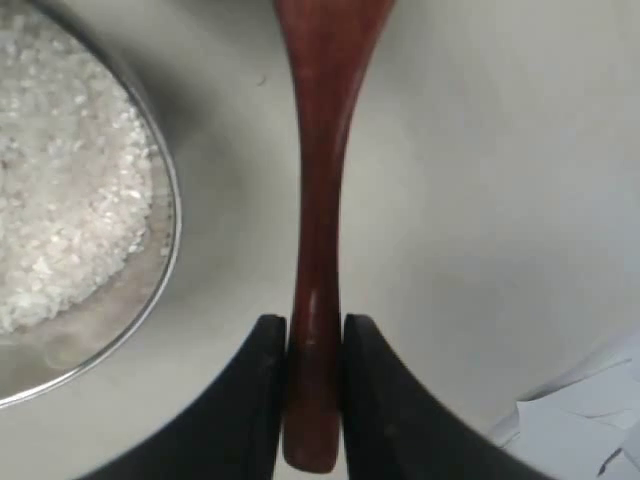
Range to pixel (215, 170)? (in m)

0.210

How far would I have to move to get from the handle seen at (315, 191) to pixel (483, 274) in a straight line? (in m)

0.234

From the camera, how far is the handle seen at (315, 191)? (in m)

0.095

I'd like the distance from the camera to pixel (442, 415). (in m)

0.076

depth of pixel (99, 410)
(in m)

0.262

